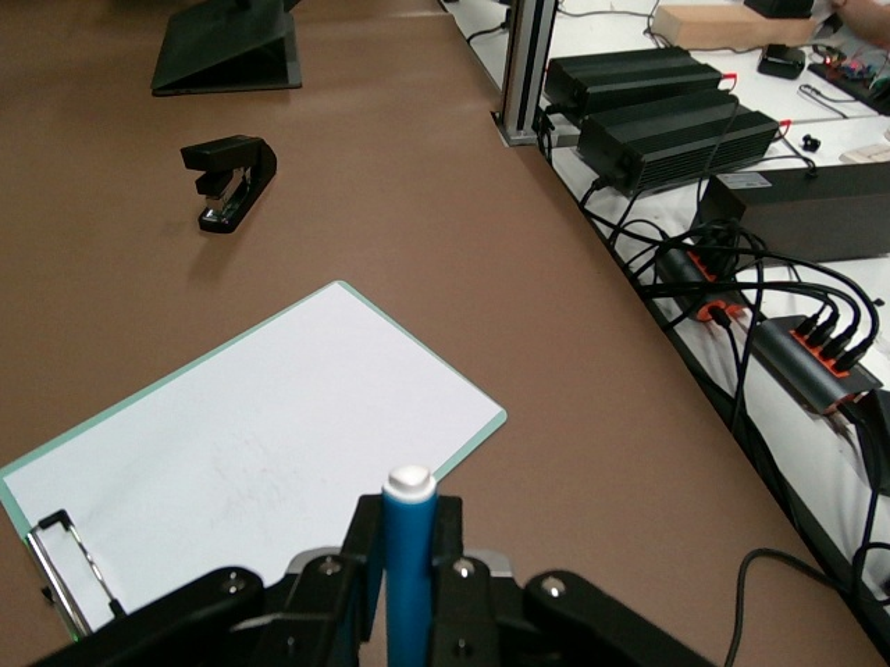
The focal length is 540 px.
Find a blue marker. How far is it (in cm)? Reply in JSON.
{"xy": [409, 489], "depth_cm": 14.5}
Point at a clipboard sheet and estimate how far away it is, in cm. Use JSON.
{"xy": [239, 462], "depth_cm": 39.2}
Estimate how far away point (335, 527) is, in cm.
36.4
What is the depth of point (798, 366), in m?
0.474
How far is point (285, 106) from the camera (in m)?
0.775
